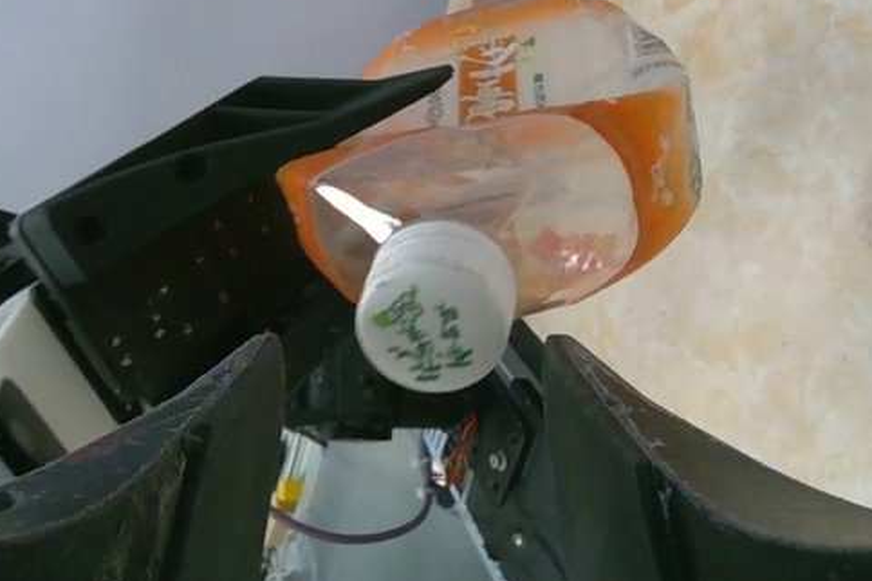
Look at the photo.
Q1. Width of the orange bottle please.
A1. about 11.2 centimetres

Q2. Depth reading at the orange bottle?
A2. about 18.2 centimetres

